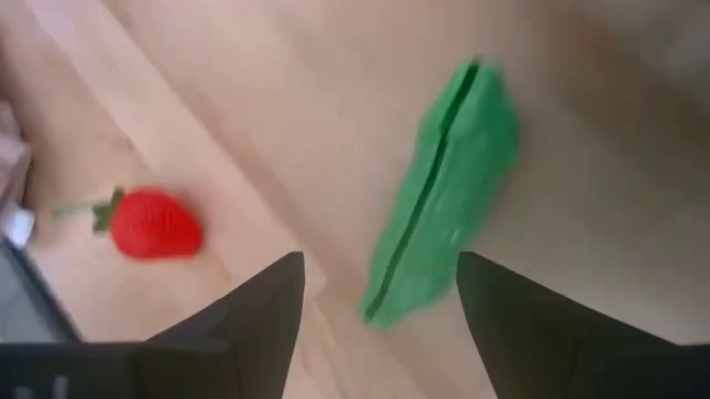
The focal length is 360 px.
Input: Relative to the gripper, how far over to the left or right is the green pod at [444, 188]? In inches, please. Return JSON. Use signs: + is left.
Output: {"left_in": -0.8}
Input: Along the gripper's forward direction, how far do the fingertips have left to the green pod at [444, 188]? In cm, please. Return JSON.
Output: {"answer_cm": 1.6}
